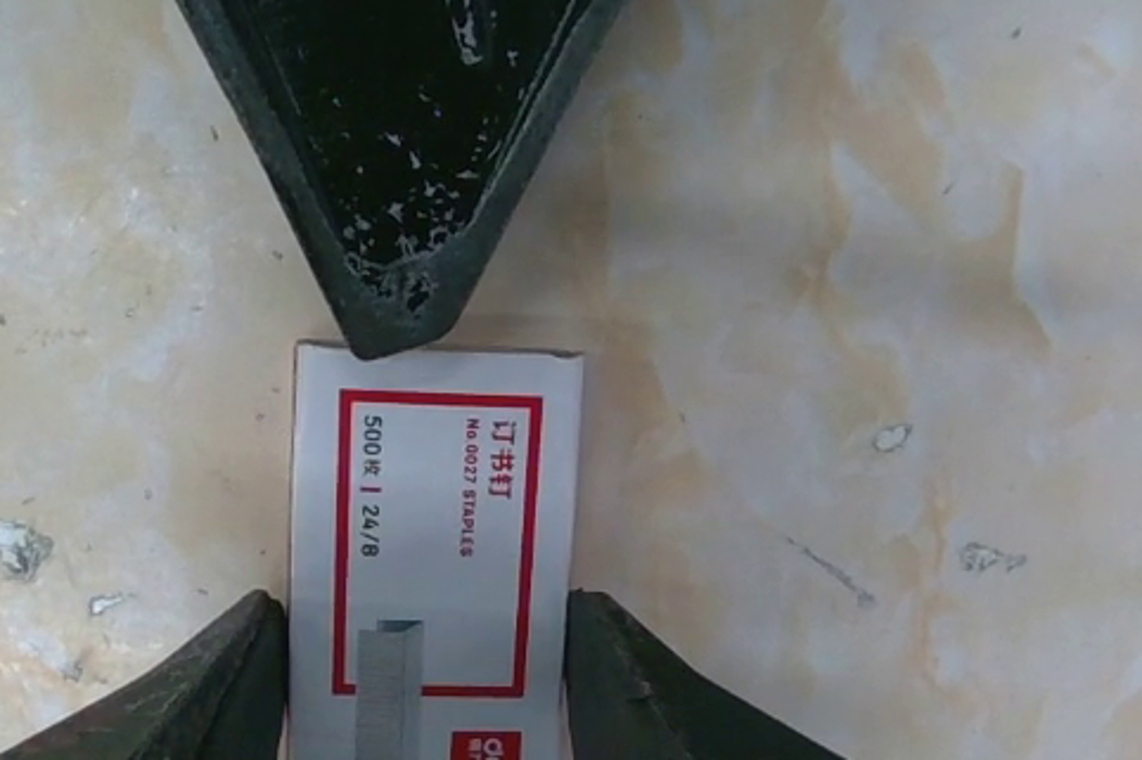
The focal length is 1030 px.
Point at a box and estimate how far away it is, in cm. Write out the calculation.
Position in the image: (437, 429)
Edge pixels: (290, 583), (565, 594)
Size in the image = √((565 - 290)² + (594 - 583)²) = 275 px
Actual size ≈ 3.8 cm
Depth = focal length × actual size / size in the image = 1030 × 3.8 / 275 = 14.2 cm
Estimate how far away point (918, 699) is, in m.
0.161
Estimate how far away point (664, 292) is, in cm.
14.7
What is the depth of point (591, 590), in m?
0.154
